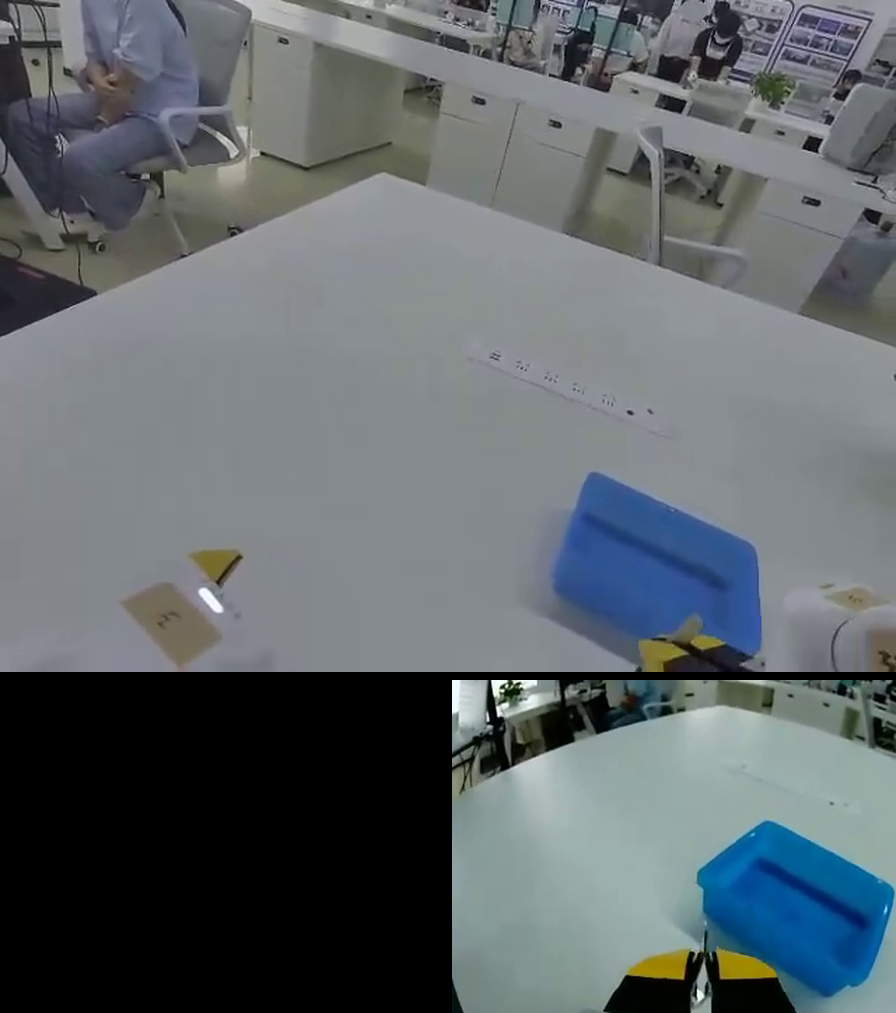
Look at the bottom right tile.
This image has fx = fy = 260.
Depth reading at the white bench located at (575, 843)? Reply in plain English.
Approximately 0.347 m.

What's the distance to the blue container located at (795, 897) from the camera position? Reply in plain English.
Somewhere near 0.259 m.

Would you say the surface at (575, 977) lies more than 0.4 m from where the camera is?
Nope.

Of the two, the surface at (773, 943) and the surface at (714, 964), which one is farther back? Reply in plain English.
The surface at (773, 943) is further.

